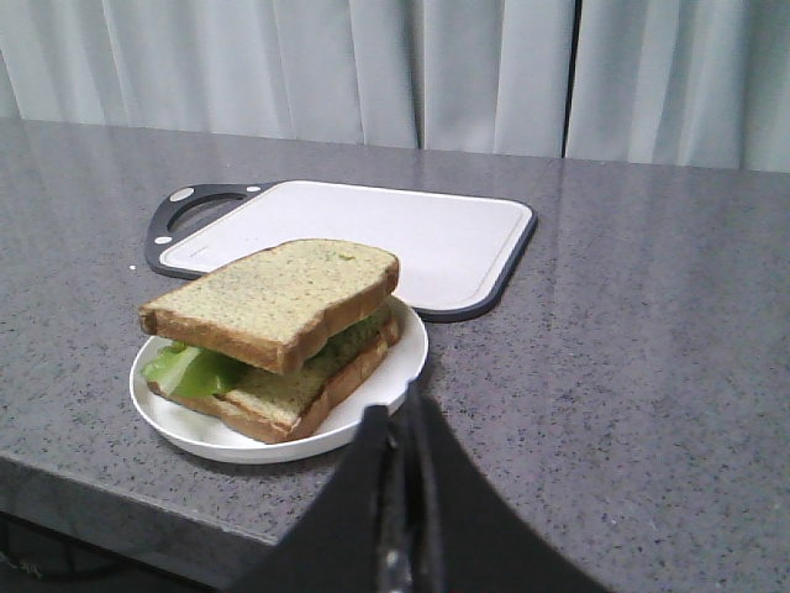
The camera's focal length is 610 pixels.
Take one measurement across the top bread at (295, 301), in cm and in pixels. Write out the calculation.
Actual size ≈ 13.9 cm
Edges: (199, 347), (393, 255)
Size in pixels = √((393 − 199)² + (347 − 255)²) = 215 px
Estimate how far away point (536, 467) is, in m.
0.319
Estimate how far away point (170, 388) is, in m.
0.310
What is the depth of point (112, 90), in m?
1.015
